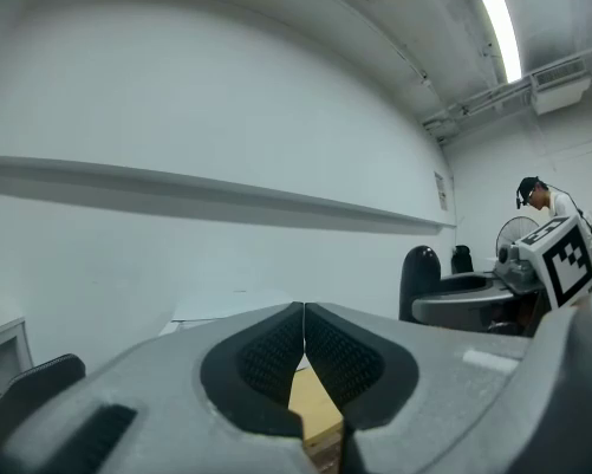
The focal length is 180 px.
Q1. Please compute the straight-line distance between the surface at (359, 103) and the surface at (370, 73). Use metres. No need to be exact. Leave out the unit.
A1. 0.8

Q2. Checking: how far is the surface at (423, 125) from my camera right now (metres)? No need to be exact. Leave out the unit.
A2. 2.3

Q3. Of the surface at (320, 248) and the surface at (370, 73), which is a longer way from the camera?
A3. surface at (370, 73)

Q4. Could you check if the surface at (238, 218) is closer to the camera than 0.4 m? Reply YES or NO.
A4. NO

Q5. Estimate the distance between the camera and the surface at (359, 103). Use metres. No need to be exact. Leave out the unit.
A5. 1.3

